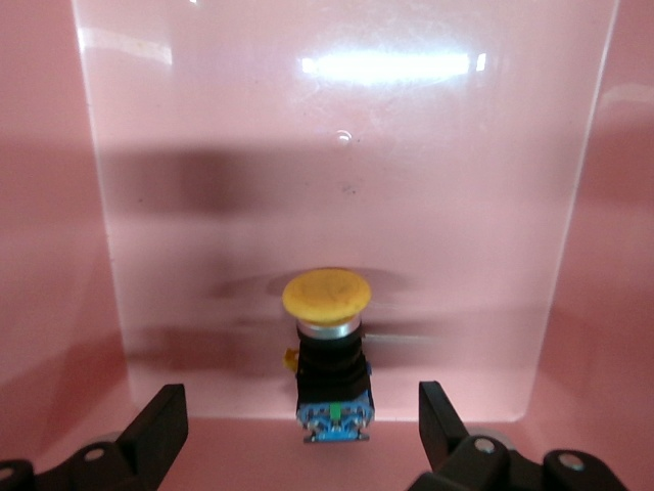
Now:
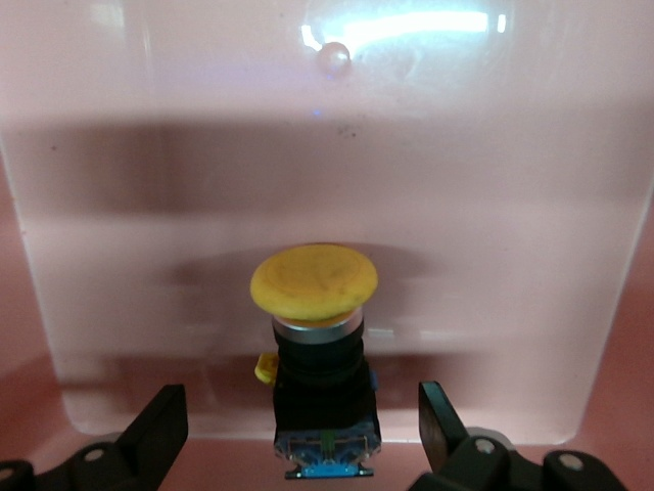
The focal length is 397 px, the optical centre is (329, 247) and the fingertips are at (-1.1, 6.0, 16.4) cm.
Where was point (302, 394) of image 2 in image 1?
[317, 376]
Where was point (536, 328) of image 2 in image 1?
[490, 329]
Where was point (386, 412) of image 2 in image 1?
[379, 395]
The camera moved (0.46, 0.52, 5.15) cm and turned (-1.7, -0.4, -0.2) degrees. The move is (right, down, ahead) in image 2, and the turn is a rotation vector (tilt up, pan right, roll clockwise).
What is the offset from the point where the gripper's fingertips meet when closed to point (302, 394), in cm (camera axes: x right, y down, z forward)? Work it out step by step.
Same point in image 1: (317, 376)
Lens distortion: small
Without the rotation = (317, 376) rotated by (1.7, 0.4, 0.2) degrees = (319, 363)
Disparity in y = 363 - 394 = -31 px
Pixels from centre = 363 - 247 = 116 px
Depth = (focal length · move down - pixels from centre · move ahead) / disparity = (397 · 0.52 - 116 · 5.15) / (-31) = (206.44 - 597.4) / (-31) = -390.96 / (-31) = 12.6 cm
Right of the camera = (x - centre x) · depth / focal length = (302 - 329) · 12.6 / 397 = -0.9 cm
Down from the camera = (y - centre y) · depth / focal length = (394 - 247) · 12.6 / 397 = 4.7 cm
Offset = (right, down, depth) - fingertips = (-0.9, 4.7, 12.6) - (-1.1, 6.0, 16.4) = (0.2, -1.3, -3.8) cm
Between the fingers? maybe
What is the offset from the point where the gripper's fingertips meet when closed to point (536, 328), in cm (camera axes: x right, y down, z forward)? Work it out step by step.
Same point in image 1: (490, 329)
Lens distortion: small
Without the rotation = (490, 329) rotated by (1.7, 0.4, 0.2) degrees = (492, 318)
Disparity in x = 492 - 536 = -44 px
Pixels from centre = 492 - 329 = 163 px
Depth = (focal length · move right - pixels from centre · move ahead) / disparity = (397 · 0.46 - 163 · 5.15) / (-44) = (182.62 - 839.45) / (-44) = -656.83 / (-44) = 14.9 cm
Right of the camera = (x - centre x) · depth / focal length = (536 - 329) · 14.9 / 397 = 7.8 cm
Down from the camera = (y - centre y) · depth / focal length = (328 - 247) · 14.9 / 397 = 3.0 cm
Offset = (right, down, depth) - fingertips = (7.8, 3.0, 14.9) - (-1.1, 6.0, 16.4) = (8.9, -3.0, -1.5) cm
Between the fingers? no
